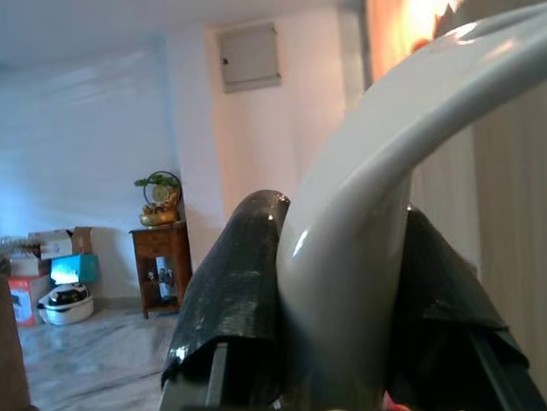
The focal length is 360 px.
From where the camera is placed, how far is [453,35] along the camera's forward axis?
2.73 inches

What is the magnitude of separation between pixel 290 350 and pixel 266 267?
0.01m

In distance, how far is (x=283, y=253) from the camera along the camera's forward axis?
0.06 m

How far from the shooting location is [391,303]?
0.06 meters

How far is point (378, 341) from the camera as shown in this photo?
62mm

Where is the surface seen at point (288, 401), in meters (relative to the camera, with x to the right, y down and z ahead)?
(0.003, 0.036, 0.065)

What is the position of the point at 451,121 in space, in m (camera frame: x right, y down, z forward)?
(0.032, -0.015, 0.063)

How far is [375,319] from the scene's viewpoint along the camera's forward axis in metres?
0.06

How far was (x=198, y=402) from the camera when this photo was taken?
2.57 inches

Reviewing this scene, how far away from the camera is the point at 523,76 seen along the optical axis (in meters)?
0.06

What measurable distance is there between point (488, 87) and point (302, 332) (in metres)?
0.05

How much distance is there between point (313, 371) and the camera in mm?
62

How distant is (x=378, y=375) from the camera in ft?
0.21

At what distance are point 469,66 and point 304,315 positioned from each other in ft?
0.17

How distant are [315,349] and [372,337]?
1.0 cm

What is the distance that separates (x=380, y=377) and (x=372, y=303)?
0.054ft

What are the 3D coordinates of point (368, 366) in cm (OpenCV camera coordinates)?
(1.7, 2.8, 6.2)

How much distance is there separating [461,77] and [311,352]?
5.4 cm
